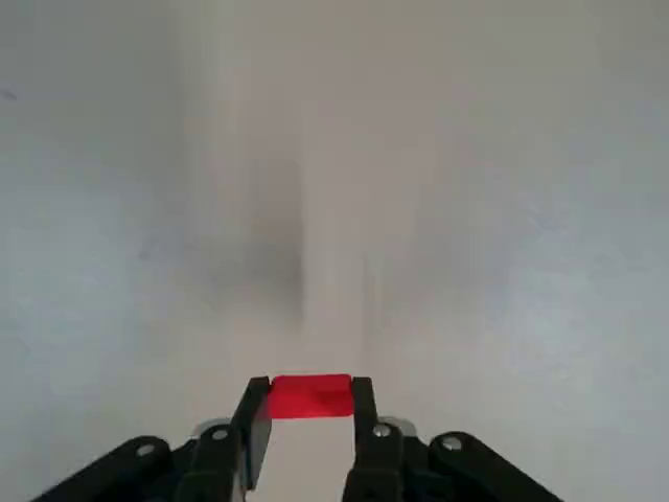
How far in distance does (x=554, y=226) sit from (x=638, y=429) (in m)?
0.120

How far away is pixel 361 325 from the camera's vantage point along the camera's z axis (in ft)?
0.701

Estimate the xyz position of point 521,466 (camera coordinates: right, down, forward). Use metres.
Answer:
(0.103, 0.119, 0.222)

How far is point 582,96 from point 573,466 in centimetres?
19.2

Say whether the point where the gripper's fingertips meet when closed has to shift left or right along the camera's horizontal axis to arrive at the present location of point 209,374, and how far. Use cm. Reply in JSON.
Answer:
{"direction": "left", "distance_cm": 6.2}

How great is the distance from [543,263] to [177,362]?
0.655 feet

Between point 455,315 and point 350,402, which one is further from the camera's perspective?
point 455,315

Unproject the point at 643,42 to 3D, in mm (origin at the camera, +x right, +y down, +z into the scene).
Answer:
(133, -91, 174)

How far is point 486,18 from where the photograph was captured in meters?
0.176

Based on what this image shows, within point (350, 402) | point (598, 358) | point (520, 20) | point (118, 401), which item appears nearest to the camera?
point (350, 402)

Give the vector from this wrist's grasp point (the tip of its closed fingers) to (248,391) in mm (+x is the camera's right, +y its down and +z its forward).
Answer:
(-21, -8, -20)

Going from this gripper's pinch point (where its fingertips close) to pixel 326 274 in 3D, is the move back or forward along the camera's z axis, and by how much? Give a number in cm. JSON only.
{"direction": "forward", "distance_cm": 5.3}

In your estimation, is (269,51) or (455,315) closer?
(269,51)

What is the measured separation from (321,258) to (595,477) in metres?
0.192

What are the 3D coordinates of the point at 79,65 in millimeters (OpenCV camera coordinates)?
(-123, -90, 193)

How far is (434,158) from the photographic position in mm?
191

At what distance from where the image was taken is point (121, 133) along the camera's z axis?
199 mm

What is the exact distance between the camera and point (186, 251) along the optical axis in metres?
0.211

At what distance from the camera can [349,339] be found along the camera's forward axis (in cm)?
21.5

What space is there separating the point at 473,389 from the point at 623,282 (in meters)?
0.091

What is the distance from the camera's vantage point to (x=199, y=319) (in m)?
0.218

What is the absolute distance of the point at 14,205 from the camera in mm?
210

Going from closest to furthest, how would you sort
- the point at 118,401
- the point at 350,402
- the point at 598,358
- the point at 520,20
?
the point at 350,402 → the point at 520,20 → the point at 598,358 → the point at 118,401

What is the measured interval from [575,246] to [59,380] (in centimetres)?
28.8

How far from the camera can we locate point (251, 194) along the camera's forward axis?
20.2 centimetres

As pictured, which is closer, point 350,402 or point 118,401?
point 350,402

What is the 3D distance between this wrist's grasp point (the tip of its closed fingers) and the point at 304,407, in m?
0.011
